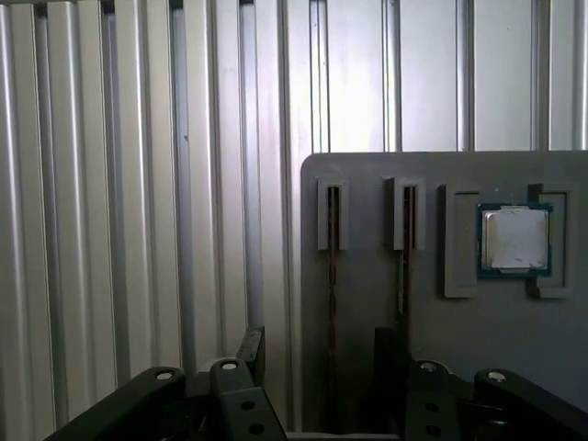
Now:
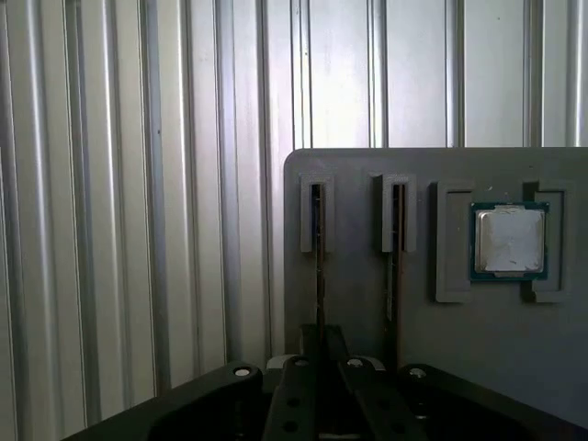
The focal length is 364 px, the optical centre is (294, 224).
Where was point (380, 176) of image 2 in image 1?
[392, 179]
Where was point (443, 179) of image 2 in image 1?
[451, 182]
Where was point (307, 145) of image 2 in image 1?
[324, 149]
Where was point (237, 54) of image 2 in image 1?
[259, 65]
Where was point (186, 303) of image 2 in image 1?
[211, 296]
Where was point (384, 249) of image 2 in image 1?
[395, 247]
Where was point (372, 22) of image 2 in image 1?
[386, 32]
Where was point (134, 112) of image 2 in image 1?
[163, 119]
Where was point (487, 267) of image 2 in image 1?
[493, 264]
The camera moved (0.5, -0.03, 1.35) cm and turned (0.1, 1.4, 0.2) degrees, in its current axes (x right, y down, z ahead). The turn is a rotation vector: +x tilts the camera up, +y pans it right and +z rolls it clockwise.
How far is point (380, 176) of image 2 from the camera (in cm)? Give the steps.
Match in image 1: (392, 179)
Lens distortion: small
Without the rotation = (392, 179) rotated by (-0.1, -1.4, -0.2) degrees = (382, 180)
Parallax in y = 180 - 176 = 4 px, too small to triangulate
Depth by eye: about 16.7 cm
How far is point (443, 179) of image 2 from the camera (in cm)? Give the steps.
Match in image 1: (451, 182)
Lens distortion: small
Without the rotation = (451, 182) rotated by (-0.1, -1.4, -0.2) degrees = (440, 183)
Parallax in y = 183 - 179 = 4 px, too small to triangulate
Depth by eye: about 17.8 cm
